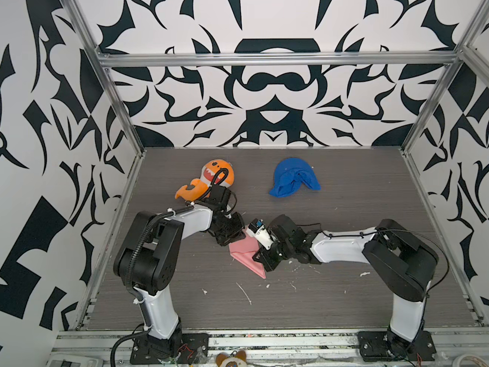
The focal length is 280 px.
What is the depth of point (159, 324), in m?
0.60
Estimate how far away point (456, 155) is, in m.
0.99
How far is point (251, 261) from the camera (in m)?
0.90
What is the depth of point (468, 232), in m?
0.92
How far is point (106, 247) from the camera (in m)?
1.00
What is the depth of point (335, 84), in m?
1.06
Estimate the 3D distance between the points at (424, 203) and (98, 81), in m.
1.29
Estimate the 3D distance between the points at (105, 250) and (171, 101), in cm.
59.5
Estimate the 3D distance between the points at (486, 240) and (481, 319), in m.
0.28
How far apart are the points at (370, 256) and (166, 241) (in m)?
0.37
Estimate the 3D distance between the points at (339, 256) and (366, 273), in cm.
33.1
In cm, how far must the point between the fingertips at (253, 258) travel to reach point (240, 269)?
5.4
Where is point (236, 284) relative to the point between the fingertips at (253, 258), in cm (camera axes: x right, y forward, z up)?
-5.3, -3.9, -6.8
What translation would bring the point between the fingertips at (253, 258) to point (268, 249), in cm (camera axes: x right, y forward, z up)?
4.6, -8.0, 4.9
